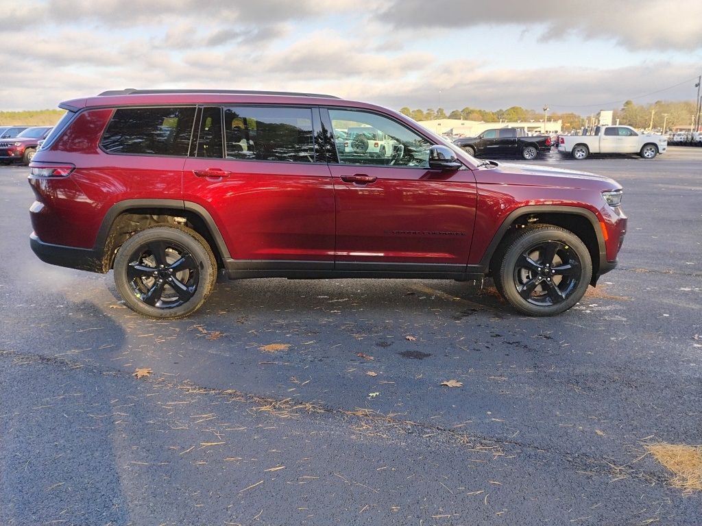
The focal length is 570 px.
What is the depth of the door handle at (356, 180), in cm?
436.2
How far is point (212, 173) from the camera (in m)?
4.25
